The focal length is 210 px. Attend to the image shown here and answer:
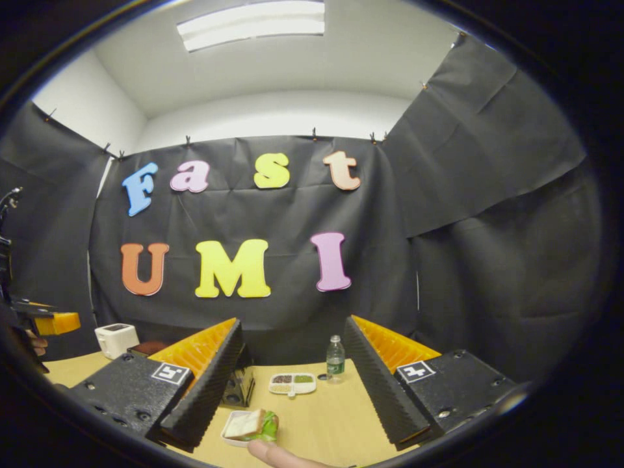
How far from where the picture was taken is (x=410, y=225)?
946 millimetres

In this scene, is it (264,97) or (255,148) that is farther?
(264,97)

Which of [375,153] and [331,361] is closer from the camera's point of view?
[331,361]

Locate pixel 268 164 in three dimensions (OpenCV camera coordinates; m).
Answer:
(-0.219, -0.407, 1.004)

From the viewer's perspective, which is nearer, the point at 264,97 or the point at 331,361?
the point at 331,361

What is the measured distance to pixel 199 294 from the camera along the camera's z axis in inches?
30.80

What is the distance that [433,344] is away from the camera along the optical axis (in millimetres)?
690

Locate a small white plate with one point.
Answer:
[239,443]

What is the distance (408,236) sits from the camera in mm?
965

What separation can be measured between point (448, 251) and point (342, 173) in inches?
26.63

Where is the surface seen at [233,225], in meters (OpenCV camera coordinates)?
(-0.358, -0.047, 0.901)

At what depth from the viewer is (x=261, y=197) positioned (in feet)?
3.114

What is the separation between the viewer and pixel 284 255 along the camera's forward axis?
2.958 feet

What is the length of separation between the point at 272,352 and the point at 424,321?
0.720m

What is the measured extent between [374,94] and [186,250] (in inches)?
92.02

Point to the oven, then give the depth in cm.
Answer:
(239, 387), 35.4 cm

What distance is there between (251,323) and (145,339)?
586 mm

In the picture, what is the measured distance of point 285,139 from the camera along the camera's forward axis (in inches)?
41.90

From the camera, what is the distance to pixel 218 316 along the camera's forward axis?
77.1 centimetres
